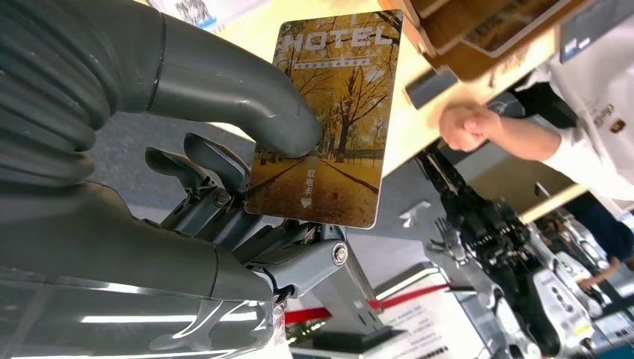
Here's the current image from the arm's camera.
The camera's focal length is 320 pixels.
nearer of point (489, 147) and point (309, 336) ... point (309, 336)
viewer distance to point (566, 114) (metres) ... 1.05
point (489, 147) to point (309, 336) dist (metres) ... 2.47
